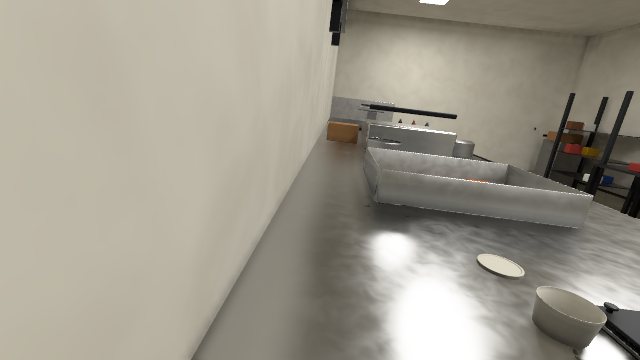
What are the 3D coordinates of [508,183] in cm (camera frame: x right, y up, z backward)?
(100.8, -1.9, -159.1)

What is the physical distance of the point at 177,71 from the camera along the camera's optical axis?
0.27 meters

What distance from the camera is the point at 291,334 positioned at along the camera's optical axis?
0.46 metres

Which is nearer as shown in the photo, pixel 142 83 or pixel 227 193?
pixel 142 83

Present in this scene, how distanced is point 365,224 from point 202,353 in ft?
1.95

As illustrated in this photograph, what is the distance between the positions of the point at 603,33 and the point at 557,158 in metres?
2.52

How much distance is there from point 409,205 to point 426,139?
1.37m

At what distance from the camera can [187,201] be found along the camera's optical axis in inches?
12.88

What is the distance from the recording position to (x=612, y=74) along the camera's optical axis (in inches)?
212.27

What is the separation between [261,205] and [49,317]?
534 mm

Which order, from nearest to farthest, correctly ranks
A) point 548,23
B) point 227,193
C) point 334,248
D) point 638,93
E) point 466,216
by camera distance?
point 227,193 < point 334,248 < point 466,216 < point 638,93 < point 548,23

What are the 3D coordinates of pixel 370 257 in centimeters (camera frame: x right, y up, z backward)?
(12.1, -18.6, -71.5)

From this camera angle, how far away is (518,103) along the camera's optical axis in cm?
639.7

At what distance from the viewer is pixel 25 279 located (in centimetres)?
15.6

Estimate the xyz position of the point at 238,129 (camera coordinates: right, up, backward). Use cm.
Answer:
(-12.8, 7.9, -46.8)

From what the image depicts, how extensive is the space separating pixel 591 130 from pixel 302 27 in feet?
21.90

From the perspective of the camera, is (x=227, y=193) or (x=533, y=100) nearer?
(x=227, y=193)

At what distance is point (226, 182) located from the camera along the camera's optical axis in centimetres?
44.4

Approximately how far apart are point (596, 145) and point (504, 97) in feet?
6.05

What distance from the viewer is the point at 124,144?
8.55 inches

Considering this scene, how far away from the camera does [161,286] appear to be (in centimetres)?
29.5

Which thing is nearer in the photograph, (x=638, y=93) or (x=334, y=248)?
(x=334, y=248)

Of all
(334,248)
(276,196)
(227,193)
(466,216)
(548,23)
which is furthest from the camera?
(548,23)
